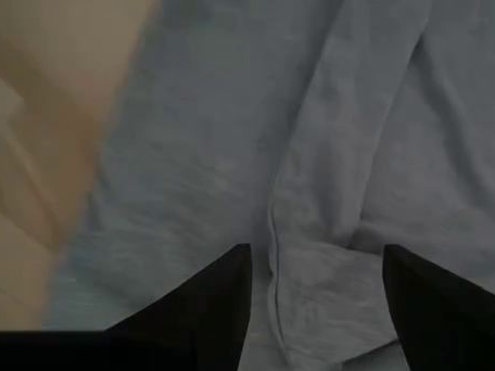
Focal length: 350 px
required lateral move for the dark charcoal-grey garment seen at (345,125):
right
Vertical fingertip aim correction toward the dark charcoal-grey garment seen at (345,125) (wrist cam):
up
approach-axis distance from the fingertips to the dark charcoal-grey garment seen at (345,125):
3 inches
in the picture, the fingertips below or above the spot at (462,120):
below
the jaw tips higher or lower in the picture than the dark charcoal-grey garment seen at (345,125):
lower
